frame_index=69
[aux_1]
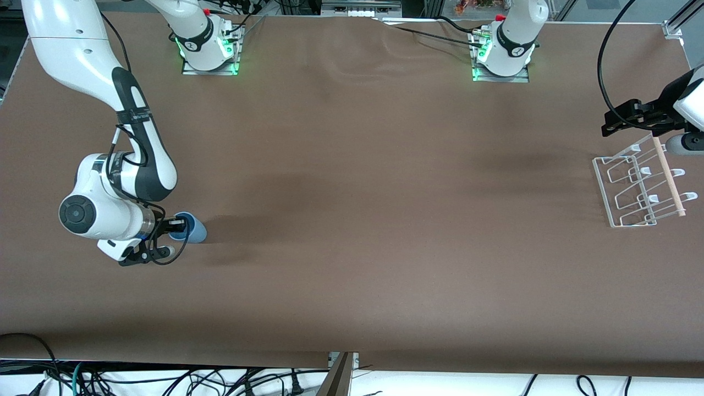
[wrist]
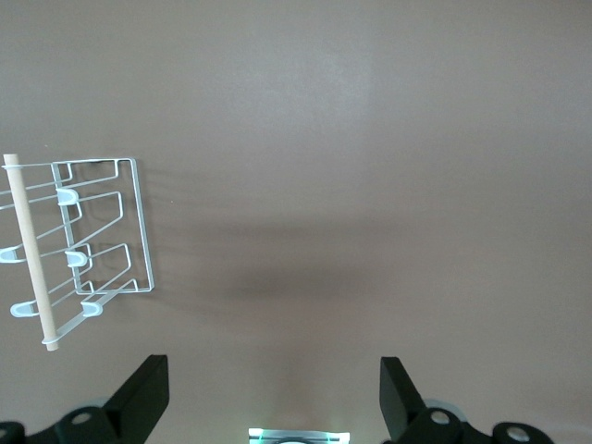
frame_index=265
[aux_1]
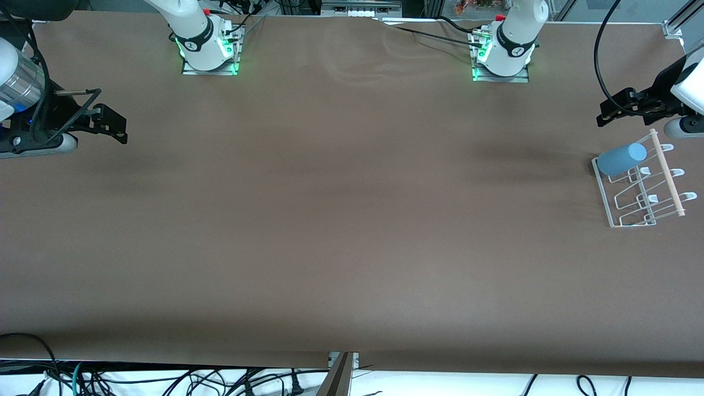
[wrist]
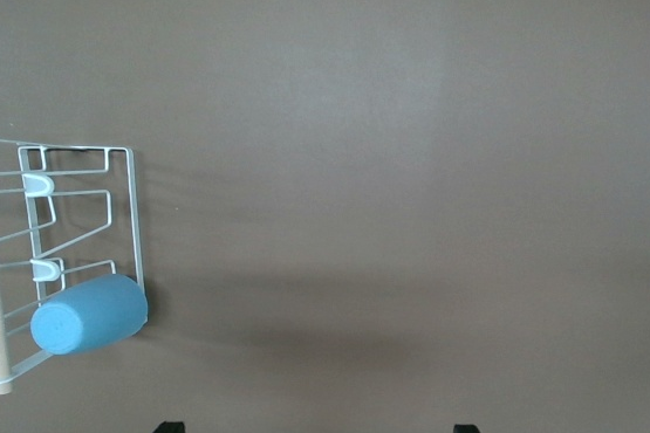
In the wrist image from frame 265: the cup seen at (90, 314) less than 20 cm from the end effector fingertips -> Nope.
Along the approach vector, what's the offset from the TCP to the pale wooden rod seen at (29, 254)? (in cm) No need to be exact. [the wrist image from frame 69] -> 26 cm from the fingertips.
